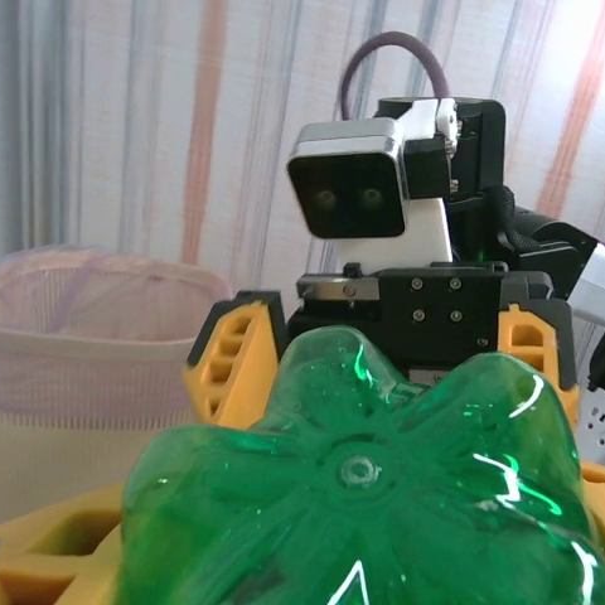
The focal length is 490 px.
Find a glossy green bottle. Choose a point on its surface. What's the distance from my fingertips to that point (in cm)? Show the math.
Where the fingertips would meet: at (370, 478), depth ≈ 9.4 cm
Glossy green bottle: at (378, 488), depth ≈ 5.5 cm
Forward = object depth - fingertip depth = 5.5 - 9.4 = -3.9 cm
Right of the fingertips ≈ 0.1 cm
Down from the fingertips ≈ -1.3 cm
Total distance = √(forward² + right² + down²) = √((-3.9)² + 0.1² + (-1.3)²) = 4.1 cm
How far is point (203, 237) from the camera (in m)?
0.783
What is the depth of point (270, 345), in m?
0.206
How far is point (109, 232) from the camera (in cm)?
79.9
